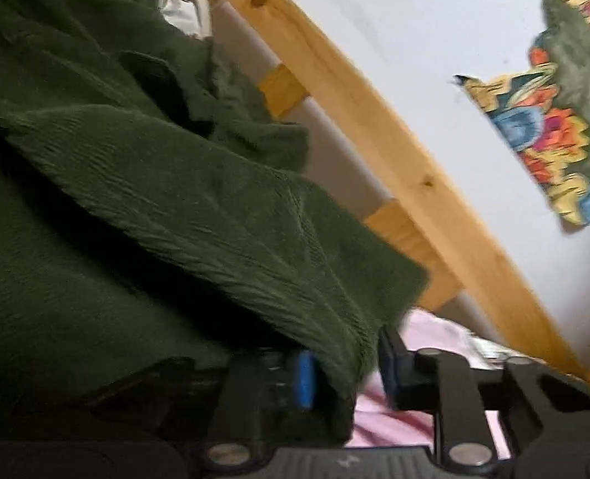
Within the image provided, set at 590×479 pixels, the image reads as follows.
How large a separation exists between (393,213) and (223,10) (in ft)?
1.077

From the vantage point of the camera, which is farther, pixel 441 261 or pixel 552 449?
pixel 441 261

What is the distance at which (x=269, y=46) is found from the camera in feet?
1.409

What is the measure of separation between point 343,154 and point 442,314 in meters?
0.206

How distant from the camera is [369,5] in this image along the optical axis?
464mm

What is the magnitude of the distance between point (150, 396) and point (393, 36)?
0.506 meters

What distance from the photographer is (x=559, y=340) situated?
0.361 meters

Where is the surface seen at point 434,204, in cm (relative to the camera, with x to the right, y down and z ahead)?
(14.1, -3.6, 39.3)

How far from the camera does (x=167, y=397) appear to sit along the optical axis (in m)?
0.074

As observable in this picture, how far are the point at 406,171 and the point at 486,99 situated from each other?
160mm

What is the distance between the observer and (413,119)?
0.458m

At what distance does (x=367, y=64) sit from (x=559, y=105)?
0.828 feet

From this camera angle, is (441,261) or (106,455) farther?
(441,261)

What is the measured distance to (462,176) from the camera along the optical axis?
448 mm

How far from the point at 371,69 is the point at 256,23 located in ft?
0.504

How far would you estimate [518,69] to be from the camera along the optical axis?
0.419 metres

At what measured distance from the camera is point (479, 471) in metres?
0.049

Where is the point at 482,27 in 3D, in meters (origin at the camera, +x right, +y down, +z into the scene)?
(0.233, -0.274, 0.427)

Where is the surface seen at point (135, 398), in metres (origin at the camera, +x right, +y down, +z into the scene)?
(-0.033, 0.032, 0.074)

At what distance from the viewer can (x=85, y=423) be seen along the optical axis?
0.195ft
